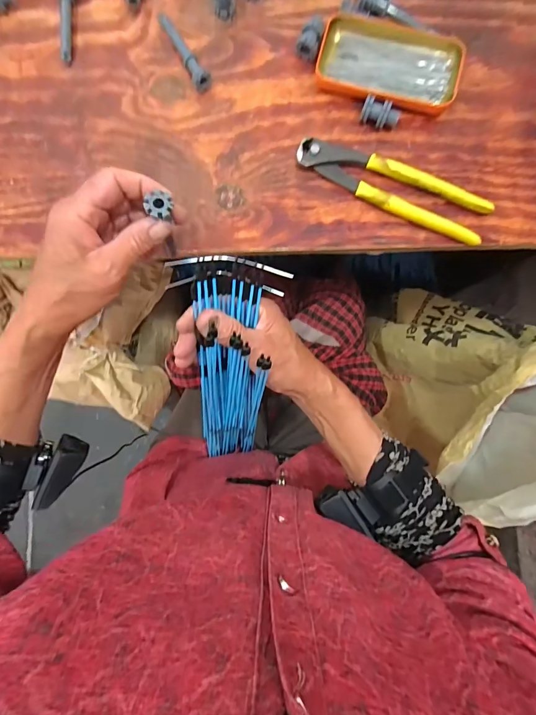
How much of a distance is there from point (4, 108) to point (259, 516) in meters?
0.50

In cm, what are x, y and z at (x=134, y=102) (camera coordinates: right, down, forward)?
(-14.6, -27.9, 39.5)

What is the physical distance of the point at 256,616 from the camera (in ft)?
0.64

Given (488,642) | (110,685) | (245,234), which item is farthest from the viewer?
(245,234)

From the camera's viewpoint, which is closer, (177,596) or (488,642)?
(177,596)

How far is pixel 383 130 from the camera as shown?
0.39 m

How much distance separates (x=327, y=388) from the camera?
335 millimetres

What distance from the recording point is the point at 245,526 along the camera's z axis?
272 mm

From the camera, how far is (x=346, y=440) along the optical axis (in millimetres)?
346

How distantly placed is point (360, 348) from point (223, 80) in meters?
0.41

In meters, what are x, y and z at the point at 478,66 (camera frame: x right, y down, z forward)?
(0.233, -0.322, 0.400)

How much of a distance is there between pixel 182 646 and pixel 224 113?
0.46m

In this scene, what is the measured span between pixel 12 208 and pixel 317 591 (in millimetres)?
457

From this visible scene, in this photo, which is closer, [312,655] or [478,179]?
[312,655]

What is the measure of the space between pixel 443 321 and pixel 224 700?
2.607 ft

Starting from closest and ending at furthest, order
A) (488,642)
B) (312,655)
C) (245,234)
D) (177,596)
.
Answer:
(312,655) < (177,596) < (488,642) < (245,234)

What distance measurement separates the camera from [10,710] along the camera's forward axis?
0.14 meters

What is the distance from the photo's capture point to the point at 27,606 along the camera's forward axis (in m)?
0.18

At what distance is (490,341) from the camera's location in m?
0.58

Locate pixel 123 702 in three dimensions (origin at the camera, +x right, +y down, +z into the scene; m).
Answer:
(-0.059, 0.141, 0.148)

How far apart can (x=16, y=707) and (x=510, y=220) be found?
0.51 metres

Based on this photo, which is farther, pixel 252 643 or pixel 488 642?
pixel 488 642

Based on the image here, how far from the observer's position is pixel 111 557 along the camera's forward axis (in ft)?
0.72
